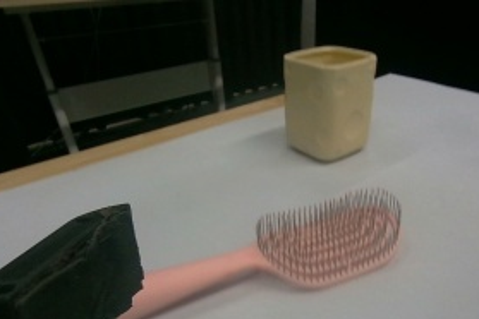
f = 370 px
<question>How long is the cup at (328, 71) in reality? A rough figure will do. Reply in plain English.</question>
<answer>It comes to about 14 centimetres.</answer>
<question>What is the distance between the camera and the pink plastic bristle hairbrush at (327, 242)? A rough figure will do. Reply in plain English.</question>
<answer>Roughly 30 centimetres from the viewpoint.</answer>
<question>Does the cup at (328, 71) fit in 5 centimetres of space side to side? Reply YES or NO.</question>
<answer>NO</answer>
<question>Which of these two is further from the camera: the handle at (172, 283), the cup at (328, 71)? Reply in plain English.</question>
<answer>The cup is deeper.</answer>
